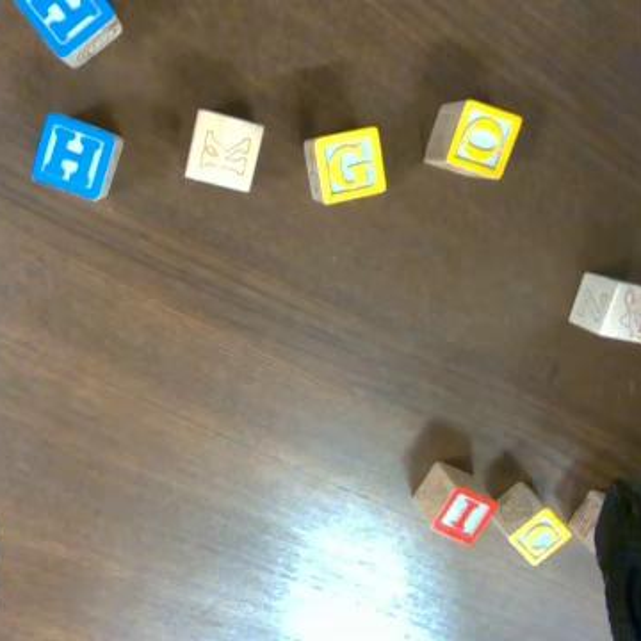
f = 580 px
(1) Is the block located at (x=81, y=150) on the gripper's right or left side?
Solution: Left.
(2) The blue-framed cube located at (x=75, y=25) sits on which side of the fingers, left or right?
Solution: Looks like left.
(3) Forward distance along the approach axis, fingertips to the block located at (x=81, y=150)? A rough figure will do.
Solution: I'd say 0.19 meters.
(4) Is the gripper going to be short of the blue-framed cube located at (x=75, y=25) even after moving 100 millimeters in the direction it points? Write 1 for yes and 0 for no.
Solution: 1
